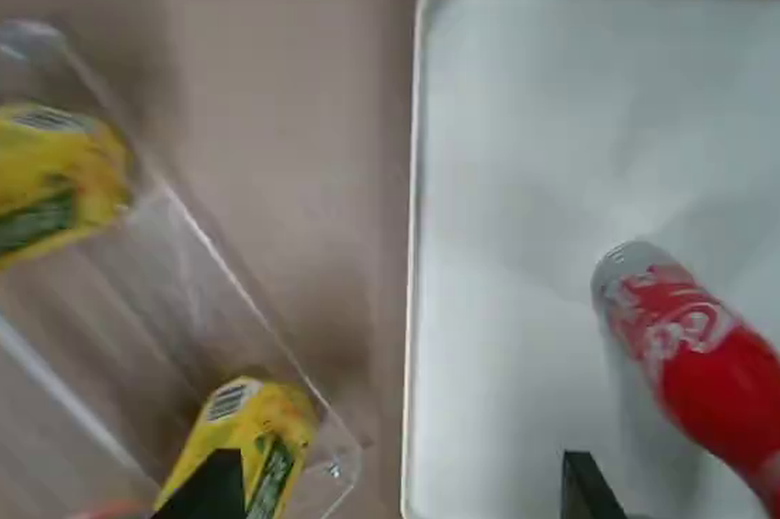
(1) would 200 mm of forward travel leave the gripper short of the white tray located at column 680, row 99
Solution: No
(2) What left-right and up-down translation of the end effector aligns it with the white tray located at column 680, row 99, leaving depth alone?
Solution: 137 mm right, then 130 mm up
